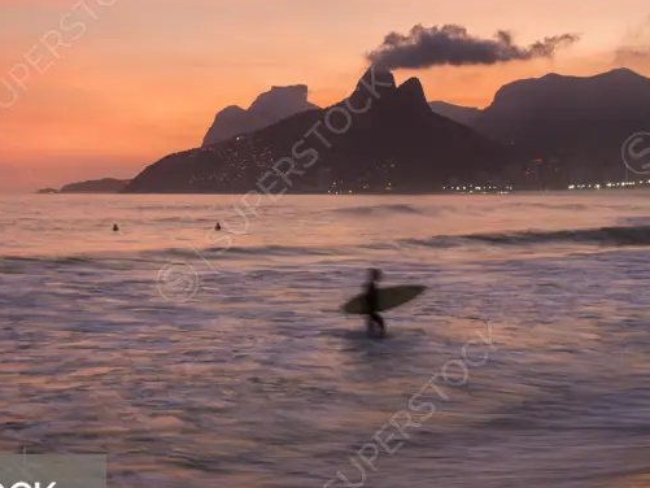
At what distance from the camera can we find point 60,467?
12027 mm

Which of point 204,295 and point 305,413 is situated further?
point 204,295

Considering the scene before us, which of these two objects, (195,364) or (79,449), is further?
(195,364)

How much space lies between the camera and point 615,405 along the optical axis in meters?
14.8

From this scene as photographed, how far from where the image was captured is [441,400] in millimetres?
15721

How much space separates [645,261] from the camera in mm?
50905

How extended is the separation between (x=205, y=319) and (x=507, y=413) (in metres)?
15.8

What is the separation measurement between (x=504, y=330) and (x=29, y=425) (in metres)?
14.0

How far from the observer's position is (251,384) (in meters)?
17.6

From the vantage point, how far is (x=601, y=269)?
46.4m

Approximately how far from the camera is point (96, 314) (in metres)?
31.1

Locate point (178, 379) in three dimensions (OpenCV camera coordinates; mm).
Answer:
(-2944, 2746, 18387)

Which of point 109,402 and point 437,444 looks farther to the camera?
point 109,402

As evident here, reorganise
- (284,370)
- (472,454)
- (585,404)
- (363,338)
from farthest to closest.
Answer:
(363,338) > (284,370) > (585,404) > (472,454)

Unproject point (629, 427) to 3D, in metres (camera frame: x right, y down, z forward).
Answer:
(4.52, 2.73, 12.97)

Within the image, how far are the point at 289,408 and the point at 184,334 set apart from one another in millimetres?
10559

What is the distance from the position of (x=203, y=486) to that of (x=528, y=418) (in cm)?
568

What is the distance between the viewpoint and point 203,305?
109 feet

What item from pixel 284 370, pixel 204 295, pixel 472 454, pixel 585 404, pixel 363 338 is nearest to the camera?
pixel 472 454

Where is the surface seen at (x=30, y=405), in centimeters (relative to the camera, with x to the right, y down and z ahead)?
(-510, 281, 1603)

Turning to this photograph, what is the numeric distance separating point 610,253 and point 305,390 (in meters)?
47.0

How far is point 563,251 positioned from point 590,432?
53.9m

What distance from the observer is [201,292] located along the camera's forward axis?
38.4 metres
